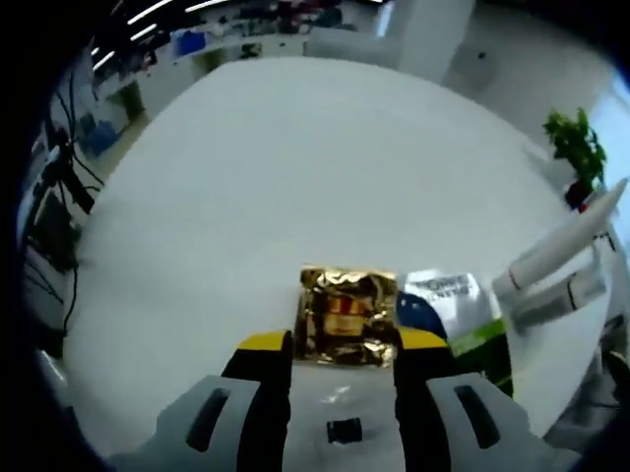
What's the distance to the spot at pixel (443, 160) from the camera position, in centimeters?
27.8 cm

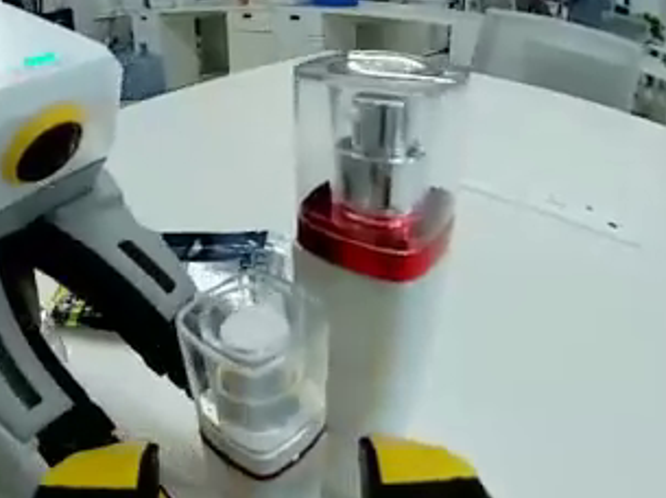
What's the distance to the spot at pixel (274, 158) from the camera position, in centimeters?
47.8 cm

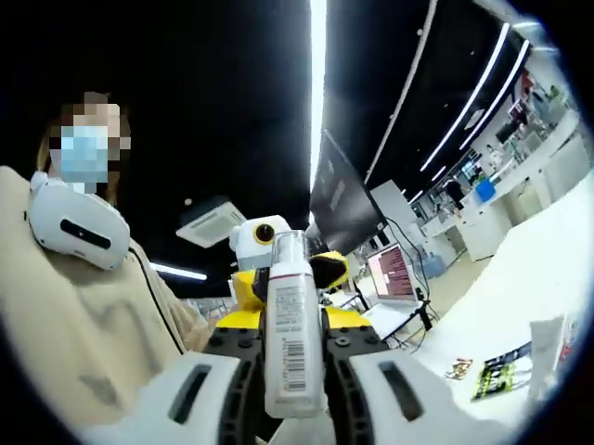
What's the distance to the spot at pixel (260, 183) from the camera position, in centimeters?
275.6 cm

